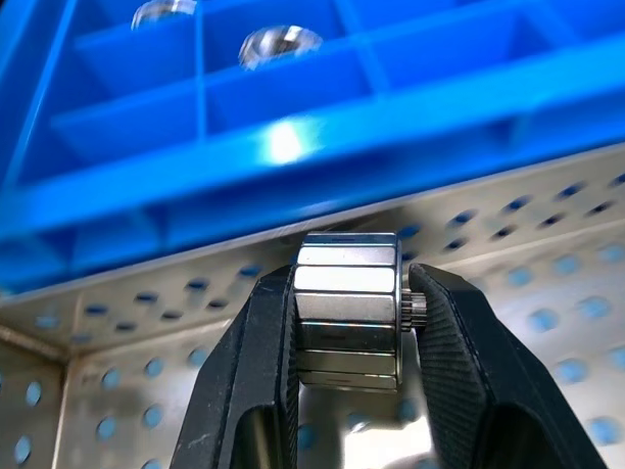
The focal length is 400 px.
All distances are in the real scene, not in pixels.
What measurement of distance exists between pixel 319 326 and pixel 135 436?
7.8 centimetres

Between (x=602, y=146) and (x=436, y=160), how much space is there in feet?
0.135

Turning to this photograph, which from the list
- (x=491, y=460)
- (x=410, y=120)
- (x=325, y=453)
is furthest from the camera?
(x=325, y=453)

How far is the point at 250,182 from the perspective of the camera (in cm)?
8.5

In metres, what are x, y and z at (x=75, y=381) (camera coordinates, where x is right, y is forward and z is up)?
(-0.077, 0.127, -0.047)

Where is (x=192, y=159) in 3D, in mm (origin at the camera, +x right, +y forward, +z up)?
(-26, 85, 16)

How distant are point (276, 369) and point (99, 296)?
2.47 inches

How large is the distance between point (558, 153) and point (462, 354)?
59mm

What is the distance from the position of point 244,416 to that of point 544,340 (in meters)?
0.097

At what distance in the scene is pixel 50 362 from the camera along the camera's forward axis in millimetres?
121

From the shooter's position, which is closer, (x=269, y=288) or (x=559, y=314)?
(x=269, y=288)

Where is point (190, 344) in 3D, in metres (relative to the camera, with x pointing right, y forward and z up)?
(-0.039, 0.129, -0.036)

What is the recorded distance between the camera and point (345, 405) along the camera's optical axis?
11.4 cm

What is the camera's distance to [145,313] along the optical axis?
0.115m

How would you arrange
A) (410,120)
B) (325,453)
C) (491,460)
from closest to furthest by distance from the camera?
(491,460), (410,120), (325,453)

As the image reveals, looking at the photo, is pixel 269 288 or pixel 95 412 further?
pixel 95 412

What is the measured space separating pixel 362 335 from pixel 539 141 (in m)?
0.060

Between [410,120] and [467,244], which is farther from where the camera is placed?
[467,244]

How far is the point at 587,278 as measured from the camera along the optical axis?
0.404 feet

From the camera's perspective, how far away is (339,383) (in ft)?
0.292

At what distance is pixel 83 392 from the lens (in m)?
0.126

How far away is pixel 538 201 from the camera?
108 mm

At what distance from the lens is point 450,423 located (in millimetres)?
71
